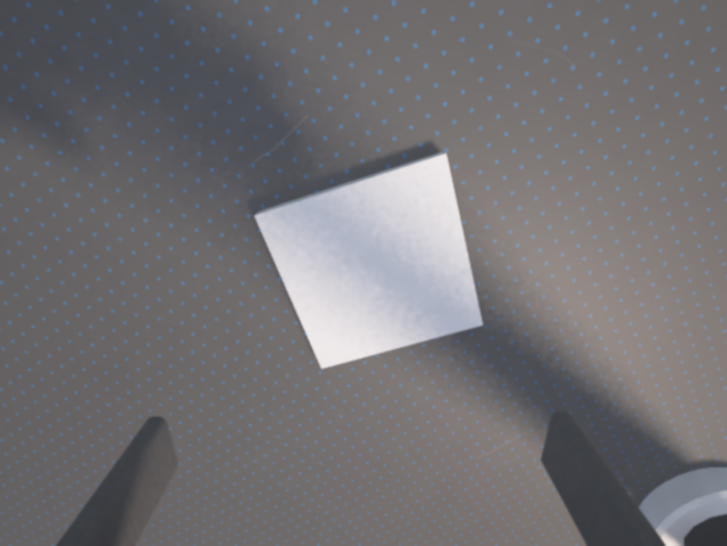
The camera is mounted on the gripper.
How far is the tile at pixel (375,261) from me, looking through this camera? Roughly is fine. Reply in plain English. The estimated depth of the tile at pixel (375,261) from the camera is 19 cm.
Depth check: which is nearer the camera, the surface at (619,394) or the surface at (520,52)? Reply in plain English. Of the surface at (520,52) and the surface at (619,394), the one nearer the lens is the surface at (520,52).
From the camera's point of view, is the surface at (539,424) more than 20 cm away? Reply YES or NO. YES
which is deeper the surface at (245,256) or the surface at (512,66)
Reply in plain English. Ranking the surface at (245,256) and the surface at (512,66) by depth, the farther comes out as the surface at (245,256).
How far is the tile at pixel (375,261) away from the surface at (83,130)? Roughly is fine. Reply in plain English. From the tile at pixel (375,261) to the surface at (83,130) it is 15 cm.
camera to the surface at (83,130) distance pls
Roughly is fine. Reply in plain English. From the viewpoint of this photo, the surface at (83,130) is 17 cm away.
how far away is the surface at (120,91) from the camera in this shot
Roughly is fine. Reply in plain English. By my estimate, the surface at (120,91) is 16 cm from the camera.
